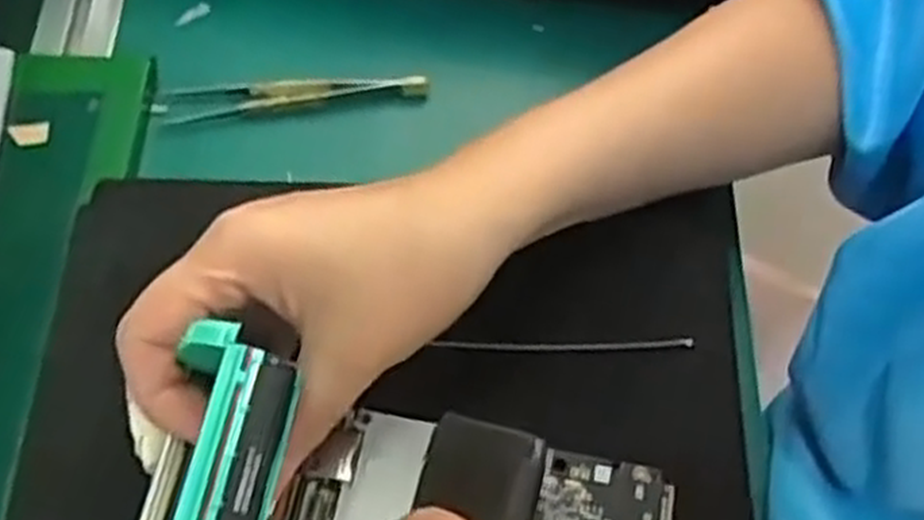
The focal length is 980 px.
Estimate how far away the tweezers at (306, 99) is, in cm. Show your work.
Edges: (150, 109), (429, 85)
True span across the view ≈ 13.5 cm
Span in pixels = √((429 − 150)² + (109 − 85)²) = 280 px
Depth = focal length × true span ÷ span in pixels = 980 × 13.5 ÷ 280 = 47.2 cm
